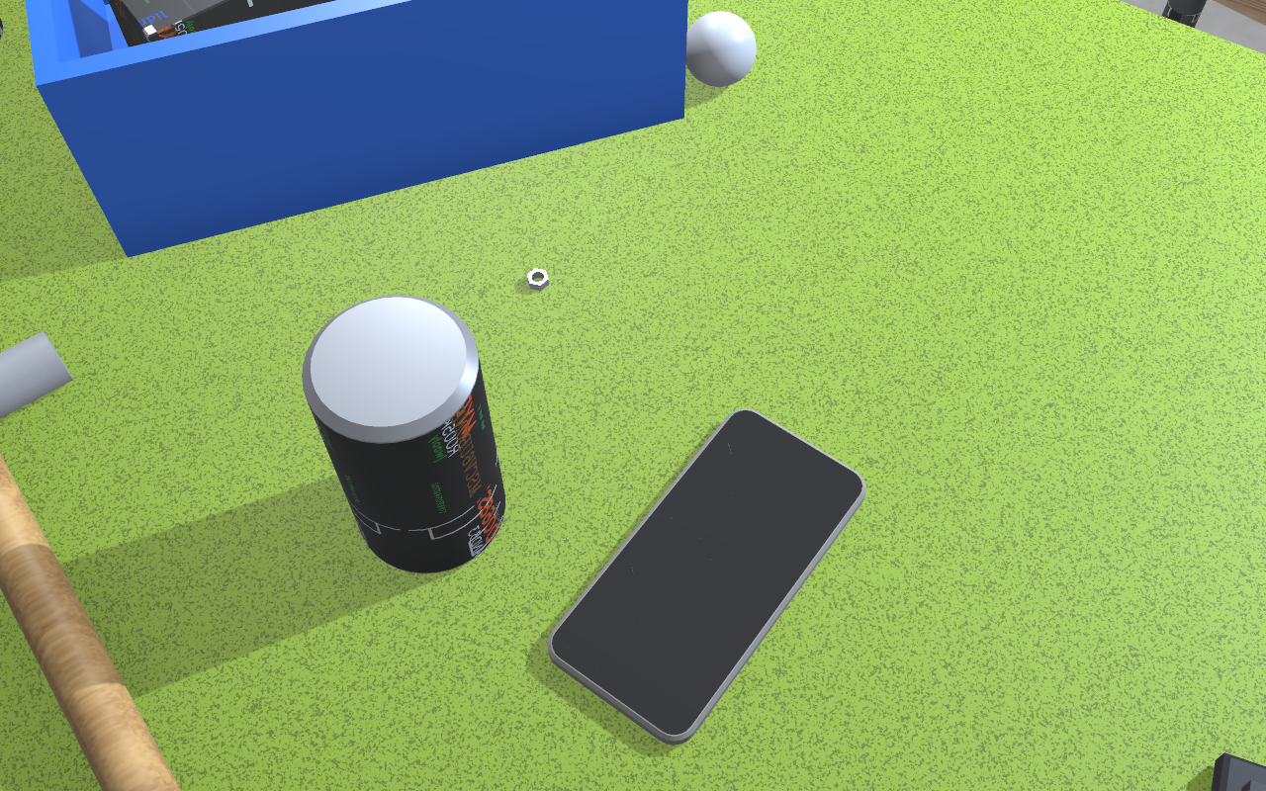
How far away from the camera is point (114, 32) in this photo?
759mm

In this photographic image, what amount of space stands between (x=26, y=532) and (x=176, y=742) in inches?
4.47

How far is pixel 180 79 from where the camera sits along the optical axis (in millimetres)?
596

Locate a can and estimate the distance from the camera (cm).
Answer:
[407,430], 48.1 cm

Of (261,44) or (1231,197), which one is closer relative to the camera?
(261,44)

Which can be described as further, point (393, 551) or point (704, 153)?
point (704, 153)

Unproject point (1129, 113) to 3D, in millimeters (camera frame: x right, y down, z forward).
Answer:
(270, -154, 724)

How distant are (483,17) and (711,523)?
258mm

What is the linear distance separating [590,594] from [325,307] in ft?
0.680

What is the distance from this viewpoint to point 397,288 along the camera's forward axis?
66.5cm

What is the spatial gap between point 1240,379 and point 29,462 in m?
0.569

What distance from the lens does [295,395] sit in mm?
631

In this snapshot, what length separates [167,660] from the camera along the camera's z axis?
1.842ft

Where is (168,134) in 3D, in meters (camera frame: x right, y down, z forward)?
(-0.216, -0.121, 0.620)

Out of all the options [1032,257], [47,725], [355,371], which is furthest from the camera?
[1032,257]

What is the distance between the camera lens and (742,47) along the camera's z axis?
2.322 ft

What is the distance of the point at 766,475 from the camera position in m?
0.597

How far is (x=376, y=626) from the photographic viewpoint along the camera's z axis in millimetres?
569

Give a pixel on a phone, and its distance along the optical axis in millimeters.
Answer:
(706,574), 572 millimeters
